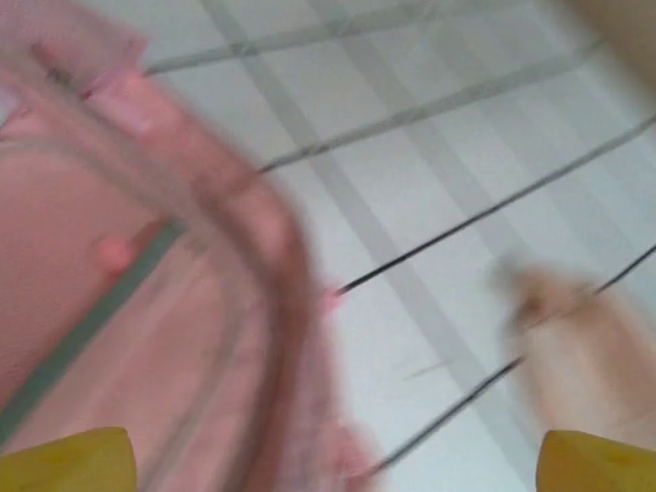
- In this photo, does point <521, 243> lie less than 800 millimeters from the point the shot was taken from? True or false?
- True.
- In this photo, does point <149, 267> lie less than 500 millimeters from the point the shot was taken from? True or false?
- True.
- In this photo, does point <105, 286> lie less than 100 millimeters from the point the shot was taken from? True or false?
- False.
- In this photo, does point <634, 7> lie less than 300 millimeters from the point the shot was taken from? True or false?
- False.
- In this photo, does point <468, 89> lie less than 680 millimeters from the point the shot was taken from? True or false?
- True.
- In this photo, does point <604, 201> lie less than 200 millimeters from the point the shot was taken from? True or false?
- False.
